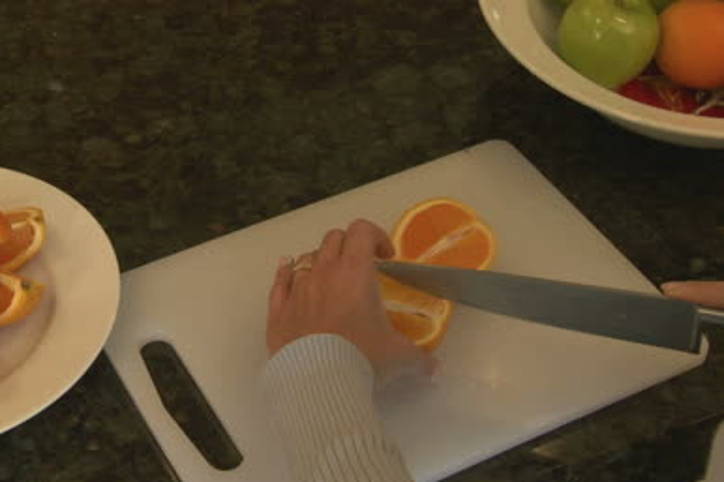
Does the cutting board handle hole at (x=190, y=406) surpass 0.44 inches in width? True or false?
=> true
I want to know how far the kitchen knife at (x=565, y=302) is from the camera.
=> ~32.0 inches
